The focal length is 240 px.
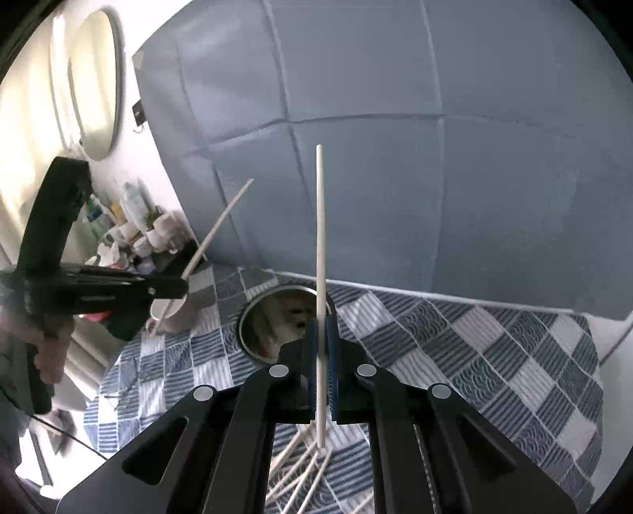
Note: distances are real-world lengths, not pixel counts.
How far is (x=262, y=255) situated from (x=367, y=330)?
28.1 cm

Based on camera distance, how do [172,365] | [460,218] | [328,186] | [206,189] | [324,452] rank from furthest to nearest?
1. [206,189]
2. [172,365]
3. [328,186]
4. [460,218]
5. [324,452]

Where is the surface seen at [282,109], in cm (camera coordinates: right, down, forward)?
(-4.7, -21.9, 29.6)

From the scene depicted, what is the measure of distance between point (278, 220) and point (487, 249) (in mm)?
364

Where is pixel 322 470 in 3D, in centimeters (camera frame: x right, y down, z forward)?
(0.9, 26.7, 22.8)

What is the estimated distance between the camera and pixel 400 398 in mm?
63

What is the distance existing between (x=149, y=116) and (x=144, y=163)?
15.5cm

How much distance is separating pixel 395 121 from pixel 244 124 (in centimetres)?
23.2

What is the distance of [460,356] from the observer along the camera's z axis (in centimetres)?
31.4

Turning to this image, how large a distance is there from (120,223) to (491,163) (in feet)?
3.252

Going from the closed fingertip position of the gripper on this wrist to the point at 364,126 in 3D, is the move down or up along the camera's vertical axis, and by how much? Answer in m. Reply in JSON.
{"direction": "up", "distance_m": 0.211}

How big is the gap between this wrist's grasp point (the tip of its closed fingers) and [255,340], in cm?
15.4

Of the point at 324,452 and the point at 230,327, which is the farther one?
the point at 230,327

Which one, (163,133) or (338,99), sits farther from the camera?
(163,133)

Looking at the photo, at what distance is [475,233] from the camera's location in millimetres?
298

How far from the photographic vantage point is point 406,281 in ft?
1.371

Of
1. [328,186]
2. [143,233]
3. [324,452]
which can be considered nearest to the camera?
[324,452]

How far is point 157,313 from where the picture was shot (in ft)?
1.417

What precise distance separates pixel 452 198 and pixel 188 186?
0.529 m

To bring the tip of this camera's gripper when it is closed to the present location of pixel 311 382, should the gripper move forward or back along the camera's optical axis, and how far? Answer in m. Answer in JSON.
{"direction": "back", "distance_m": 0.052}

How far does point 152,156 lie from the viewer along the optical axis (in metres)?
0.474

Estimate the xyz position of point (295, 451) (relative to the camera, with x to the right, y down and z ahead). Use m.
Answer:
(-0.027, 0.254, 0.256)

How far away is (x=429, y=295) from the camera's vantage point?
413 millimetres

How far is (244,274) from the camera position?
569 millimetres

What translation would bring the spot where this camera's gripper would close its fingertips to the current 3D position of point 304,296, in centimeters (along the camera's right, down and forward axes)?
(-1.4, 0.1, 14.6)

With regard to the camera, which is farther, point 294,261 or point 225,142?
point 294,261

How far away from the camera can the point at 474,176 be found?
25.0 centimetres
